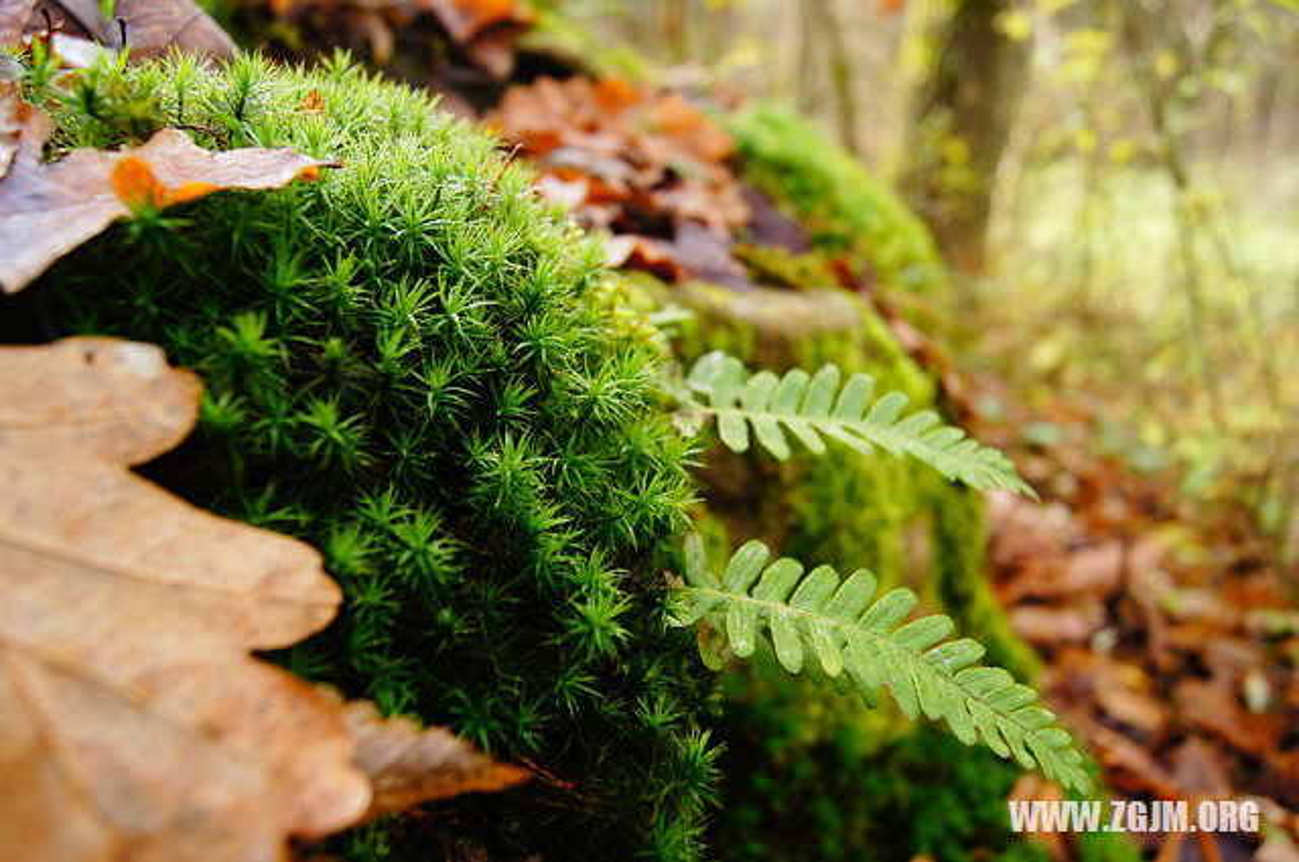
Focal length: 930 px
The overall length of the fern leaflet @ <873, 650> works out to 95 millimetres.
